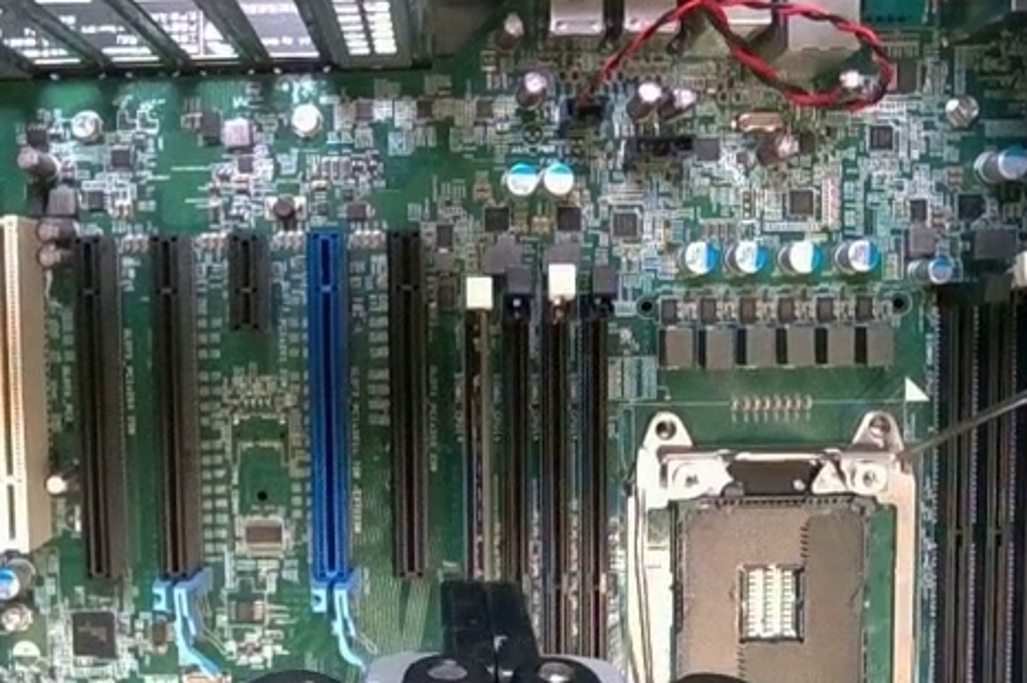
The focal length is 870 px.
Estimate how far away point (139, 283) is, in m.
0.23
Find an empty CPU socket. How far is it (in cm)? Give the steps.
Pixel: (768, 582)
Edges: (682, 603), (860, 603)
Size in pixels = 860 - 682 = 178 px
Physical size: about 4.7 cm
Depth = focal length * physical size / size in pixels = 870 * 4.7 / 178 = 23.0 cm
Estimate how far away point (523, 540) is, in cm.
22.9
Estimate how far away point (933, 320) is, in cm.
22.7
